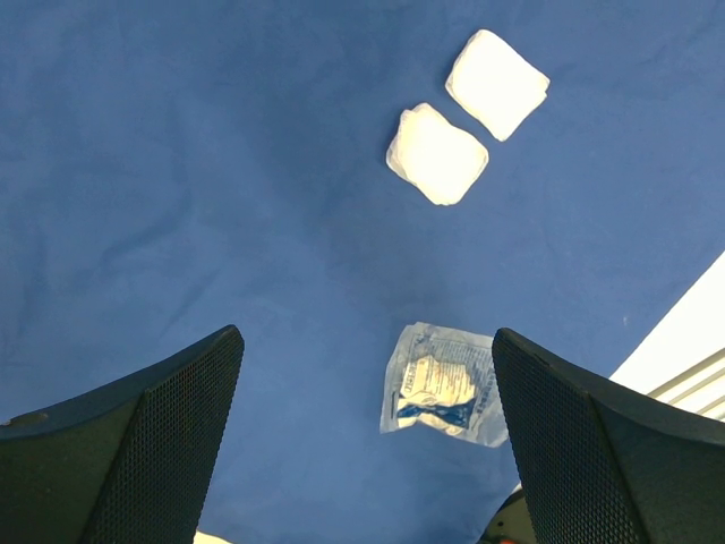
To line up with the white gauze square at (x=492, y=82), should the gripper sidestep left or right? right
which side of the image does the plastic bag at (x=442, y=388) need to move toward to line up with the gripper? left
On screen, is the plastic bag at (x=442, y=388) positioned down or up compared with the white gauze square? down
